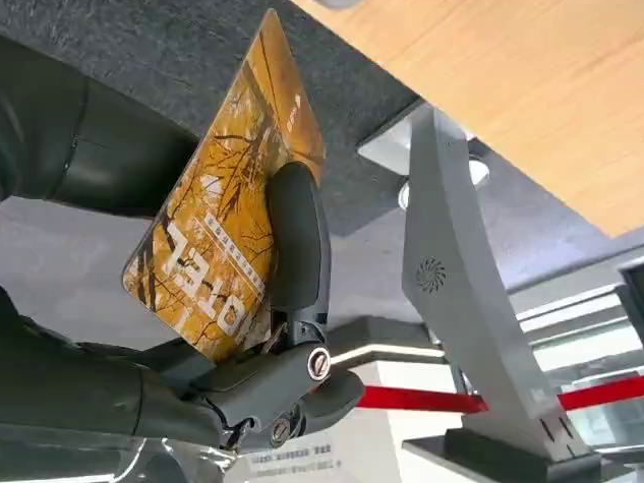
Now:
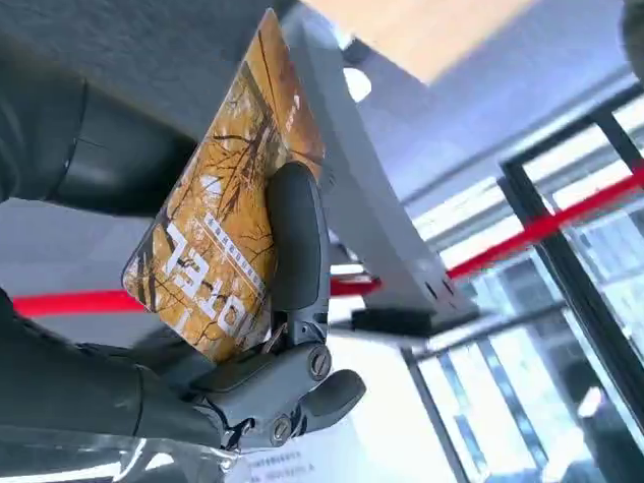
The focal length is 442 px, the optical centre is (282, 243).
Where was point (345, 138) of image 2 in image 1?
[463, 237]
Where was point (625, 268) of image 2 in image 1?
out of view
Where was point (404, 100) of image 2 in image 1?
[523, 193]
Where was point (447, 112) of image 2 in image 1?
[568, 210]
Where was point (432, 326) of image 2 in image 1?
[548, 479]
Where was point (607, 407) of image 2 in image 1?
out of view
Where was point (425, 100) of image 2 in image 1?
[546, 195]
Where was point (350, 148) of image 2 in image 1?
[468, 249]
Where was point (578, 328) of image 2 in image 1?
out of view
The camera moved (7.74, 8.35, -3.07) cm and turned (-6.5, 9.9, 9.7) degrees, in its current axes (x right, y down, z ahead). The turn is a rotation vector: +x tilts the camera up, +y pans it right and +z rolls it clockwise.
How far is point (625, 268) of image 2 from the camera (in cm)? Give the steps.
In image 1: out of view, so can't triangulate
Depth by eye: about 294.5 cm
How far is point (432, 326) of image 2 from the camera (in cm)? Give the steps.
In image 1: (548, 479)
Lens distortion: small
Without the rotation = (548, 479) rotated by (6.5, -9.9, -9.7) degrees = (471, 366)
Disparity in y = 366 - 326 = 40 px
Pixels from centre = 366 - 243 = 123 px
Depth = (focal length * move down - pixels from centre * move ahead) / disparity = (442 * 8.35 - 123 * (-3.07)) / 40 = (3690.7 - (-377.61)) / 40 = 4068.31 / 40 = 101.7 cm
